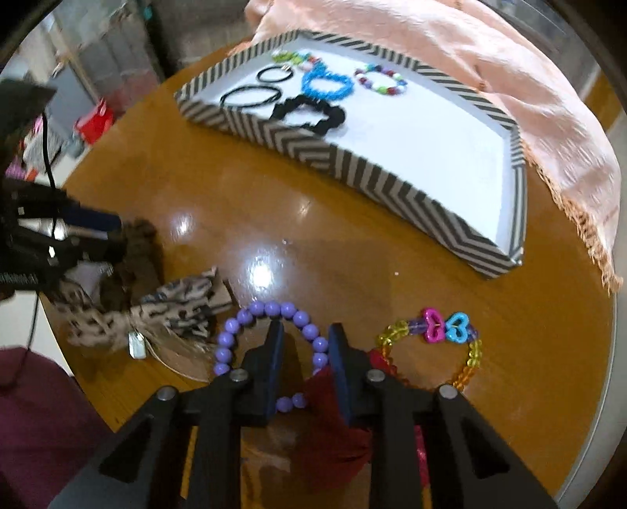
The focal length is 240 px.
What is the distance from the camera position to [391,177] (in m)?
0.128

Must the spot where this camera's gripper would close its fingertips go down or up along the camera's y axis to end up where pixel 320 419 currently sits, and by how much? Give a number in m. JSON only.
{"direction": "down", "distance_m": 0.040}

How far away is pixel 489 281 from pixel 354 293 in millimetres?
111

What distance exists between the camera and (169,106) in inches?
8.78

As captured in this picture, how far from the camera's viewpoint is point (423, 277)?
5.72 inches

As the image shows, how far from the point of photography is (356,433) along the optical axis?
0.099 meters

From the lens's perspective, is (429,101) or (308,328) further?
(429,101)

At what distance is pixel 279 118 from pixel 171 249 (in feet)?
0.472

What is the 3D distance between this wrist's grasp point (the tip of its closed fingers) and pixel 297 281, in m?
0.033

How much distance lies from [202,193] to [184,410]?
0.518ft

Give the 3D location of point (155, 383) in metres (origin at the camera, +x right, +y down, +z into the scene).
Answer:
(-0.100, 0.078, 0.126)

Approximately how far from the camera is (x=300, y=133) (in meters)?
0.140

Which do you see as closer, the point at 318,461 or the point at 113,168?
the point at 318,461

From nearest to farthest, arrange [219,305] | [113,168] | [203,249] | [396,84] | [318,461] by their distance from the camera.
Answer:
[318,461] → [219,305] → [203,249] → [113,168] → [396,84]

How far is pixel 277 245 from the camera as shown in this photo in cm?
15.4

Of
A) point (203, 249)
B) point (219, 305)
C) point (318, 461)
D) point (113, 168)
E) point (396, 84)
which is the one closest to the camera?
point (318, 461)

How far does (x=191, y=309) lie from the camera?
0.408ft

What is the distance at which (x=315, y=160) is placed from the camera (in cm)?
15.9

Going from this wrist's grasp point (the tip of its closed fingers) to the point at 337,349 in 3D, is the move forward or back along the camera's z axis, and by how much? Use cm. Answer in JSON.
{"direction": "back", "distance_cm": 3.0}

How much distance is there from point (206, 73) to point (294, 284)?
0.800ft

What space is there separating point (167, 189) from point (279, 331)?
0.516 feet

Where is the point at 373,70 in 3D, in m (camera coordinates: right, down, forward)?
(0.092, -0.257, 0.223)

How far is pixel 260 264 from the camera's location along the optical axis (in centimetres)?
15.0

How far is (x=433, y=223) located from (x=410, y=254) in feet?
0.088

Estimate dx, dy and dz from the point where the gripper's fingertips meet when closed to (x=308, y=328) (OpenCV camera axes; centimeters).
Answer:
(0.2, -0.3, 0.1)

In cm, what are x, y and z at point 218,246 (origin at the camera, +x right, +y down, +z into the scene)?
(-5.7, -1.4, 15.5)

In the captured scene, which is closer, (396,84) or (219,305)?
(219,305)
